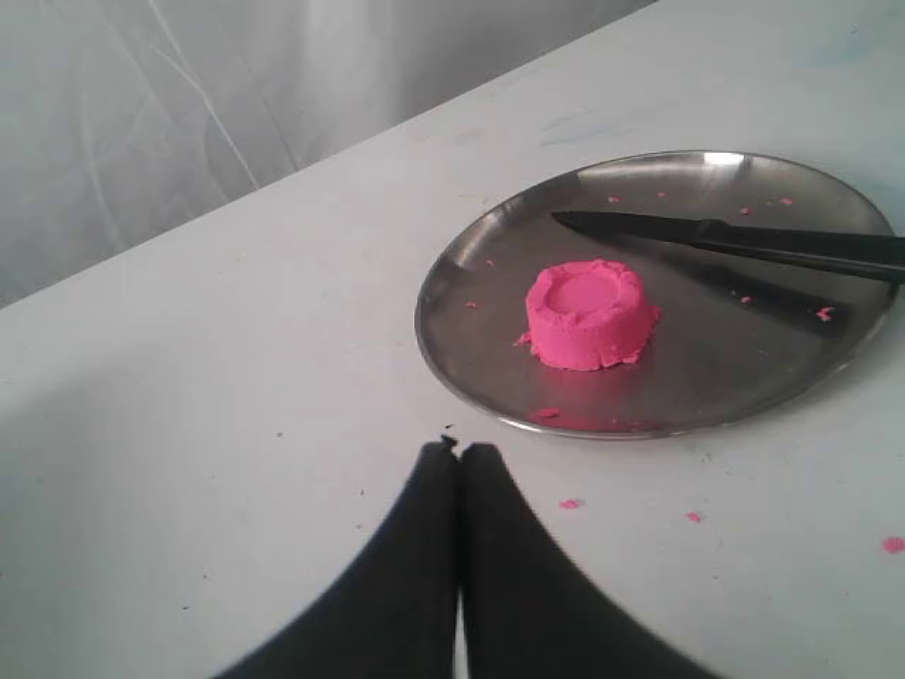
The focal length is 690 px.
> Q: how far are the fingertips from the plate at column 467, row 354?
27.4 cm
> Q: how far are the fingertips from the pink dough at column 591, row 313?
24.2 cm
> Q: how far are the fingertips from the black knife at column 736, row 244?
29.7 cm
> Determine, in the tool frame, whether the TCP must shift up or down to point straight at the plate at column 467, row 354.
down
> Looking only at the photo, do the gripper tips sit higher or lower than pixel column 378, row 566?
higher
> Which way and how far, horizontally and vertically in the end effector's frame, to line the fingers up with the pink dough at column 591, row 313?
6.9 cm right and 5.3 cm down
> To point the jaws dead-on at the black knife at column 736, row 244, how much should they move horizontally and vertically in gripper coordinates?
14.8 cm right and 2.6 cm down
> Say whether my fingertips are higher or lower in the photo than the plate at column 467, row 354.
lower
